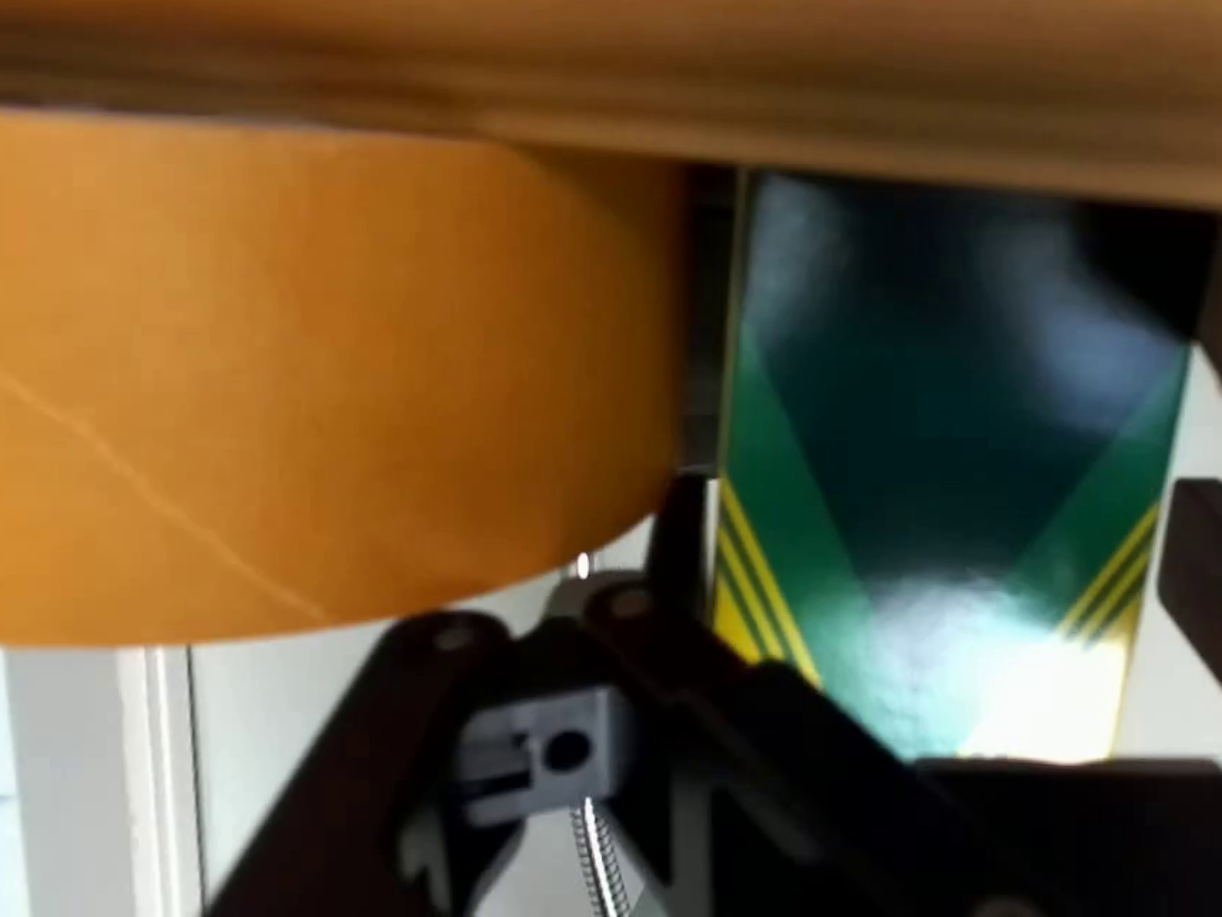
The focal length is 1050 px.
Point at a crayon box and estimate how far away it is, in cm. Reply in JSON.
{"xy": [948, 419], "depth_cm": 13.0}
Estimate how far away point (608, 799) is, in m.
0.120
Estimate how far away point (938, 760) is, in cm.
9.8
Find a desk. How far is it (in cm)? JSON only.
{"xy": [736, 20], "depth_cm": 7.6}
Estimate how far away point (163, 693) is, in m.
0.519
